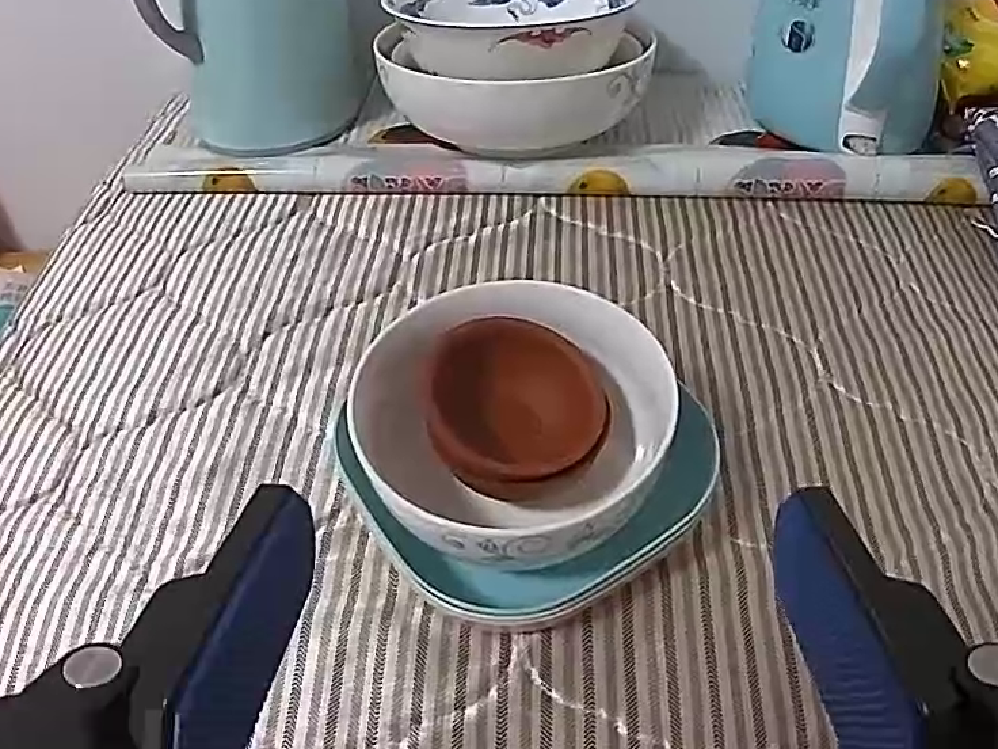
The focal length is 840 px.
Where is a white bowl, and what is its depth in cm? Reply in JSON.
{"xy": [410, 337], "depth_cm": 33.4}
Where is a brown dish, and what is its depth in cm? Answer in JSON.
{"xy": [515, 405], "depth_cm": 33.0}
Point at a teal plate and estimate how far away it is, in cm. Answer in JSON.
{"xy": [477, 594], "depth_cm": 28.1}
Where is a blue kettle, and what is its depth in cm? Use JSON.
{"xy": [274, 73], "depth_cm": 54.4}
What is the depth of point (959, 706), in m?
0.07
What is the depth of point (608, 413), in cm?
31.9
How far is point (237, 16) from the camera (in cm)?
51.4
